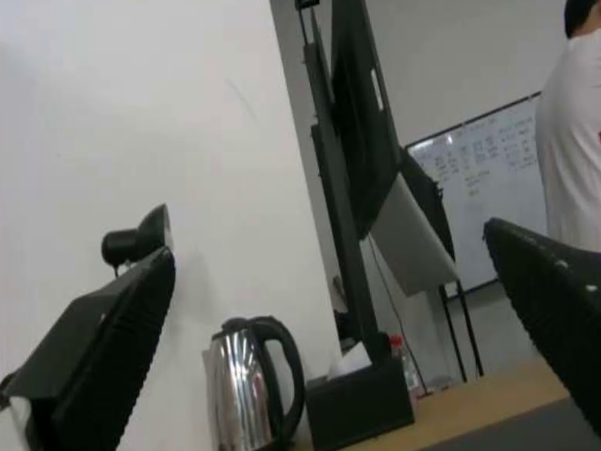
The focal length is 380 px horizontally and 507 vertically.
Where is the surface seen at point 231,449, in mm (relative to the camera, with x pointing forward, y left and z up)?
(800, 147, -358)

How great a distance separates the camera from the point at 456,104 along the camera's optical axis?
2958mm

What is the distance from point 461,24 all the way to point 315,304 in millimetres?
2795

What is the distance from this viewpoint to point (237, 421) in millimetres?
809

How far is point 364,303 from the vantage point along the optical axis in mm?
1086

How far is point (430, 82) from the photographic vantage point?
3.00m

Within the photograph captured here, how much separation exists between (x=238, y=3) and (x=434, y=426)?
3.109 feet

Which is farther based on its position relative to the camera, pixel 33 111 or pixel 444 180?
pixel 444 180

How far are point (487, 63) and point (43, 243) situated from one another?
311.4cm

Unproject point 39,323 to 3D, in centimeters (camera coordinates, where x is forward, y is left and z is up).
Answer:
(102.6, 72.7, -20.6)

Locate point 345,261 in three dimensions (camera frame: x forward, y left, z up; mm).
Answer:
(1105, -134, -80)

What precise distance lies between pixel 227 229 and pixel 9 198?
661 mm

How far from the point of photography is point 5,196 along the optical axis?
1.07 metres

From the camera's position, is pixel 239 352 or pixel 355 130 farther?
pixel 355 130

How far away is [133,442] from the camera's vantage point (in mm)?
987

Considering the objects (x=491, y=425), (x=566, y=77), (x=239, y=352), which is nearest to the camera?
(x=491, y=425)

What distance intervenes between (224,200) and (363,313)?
1.518ft

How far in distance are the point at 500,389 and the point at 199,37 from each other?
1.01m

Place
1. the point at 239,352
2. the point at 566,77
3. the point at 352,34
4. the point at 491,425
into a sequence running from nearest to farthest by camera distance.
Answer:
the point at 491,425, the point at 239,352, the point at 352,34, the point at 566,77

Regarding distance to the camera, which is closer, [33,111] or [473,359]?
[33,111]

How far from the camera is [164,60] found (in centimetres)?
106.0

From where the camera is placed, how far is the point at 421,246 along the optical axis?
1.97 m

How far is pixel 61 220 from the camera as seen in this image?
1049 millimetres
